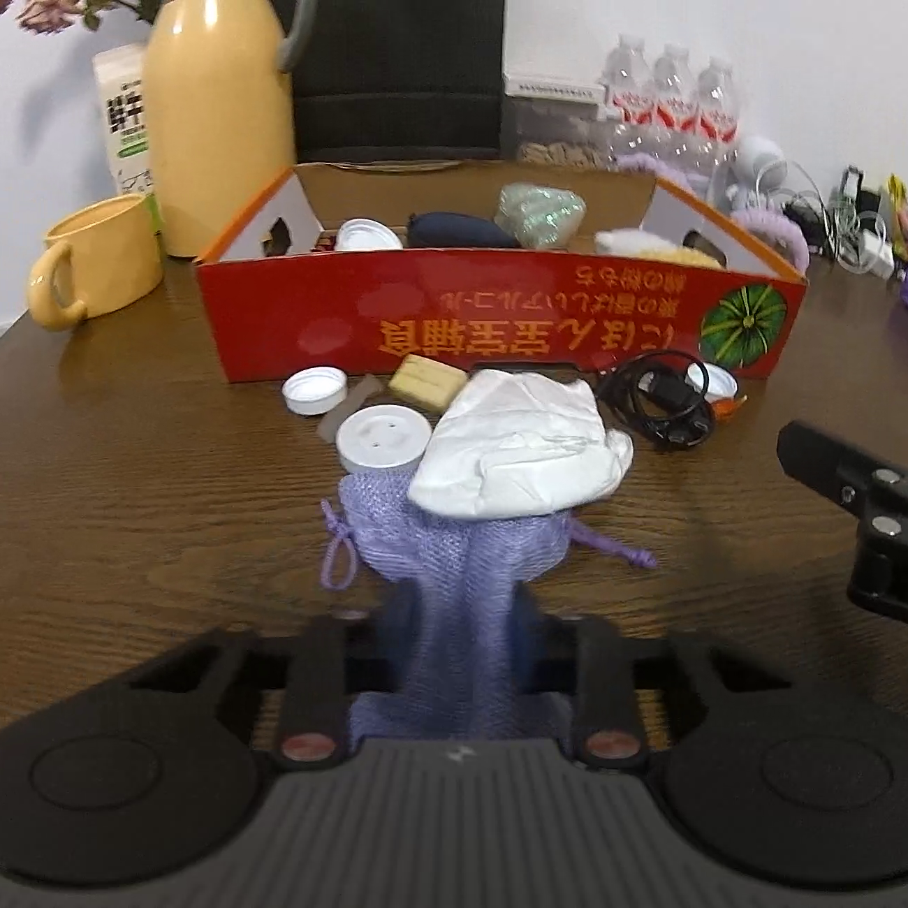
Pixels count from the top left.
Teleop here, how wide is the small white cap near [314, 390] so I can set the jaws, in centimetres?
Maybe 3.1 centimetres.
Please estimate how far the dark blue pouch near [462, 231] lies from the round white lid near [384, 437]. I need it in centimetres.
They're about 14.3 centimetres apart.
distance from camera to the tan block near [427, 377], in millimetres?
About 242 millimetres from the camera.
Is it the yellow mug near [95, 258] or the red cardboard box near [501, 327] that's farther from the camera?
Probably the yellow mug.
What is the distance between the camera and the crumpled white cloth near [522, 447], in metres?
It's roughly 0.184 metres from the lens.
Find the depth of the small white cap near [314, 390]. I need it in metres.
The camera is 0.233 metres from the small white cap near [314, 390].
